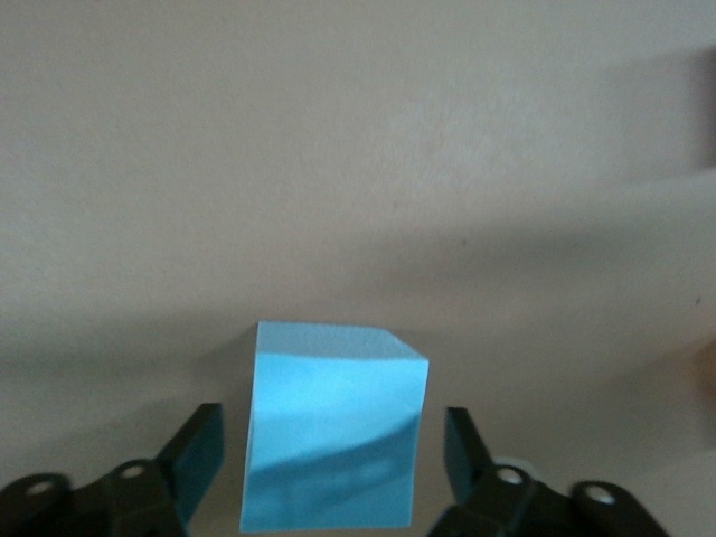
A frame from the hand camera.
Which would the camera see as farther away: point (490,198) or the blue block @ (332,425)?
point (490,198)

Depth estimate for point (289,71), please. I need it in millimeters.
183 mm

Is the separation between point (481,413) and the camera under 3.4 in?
no

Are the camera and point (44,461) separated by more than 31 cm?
no

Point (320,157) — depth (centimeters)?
18.8 cm

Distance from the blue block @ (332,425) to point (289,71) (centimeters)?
14.3 cm

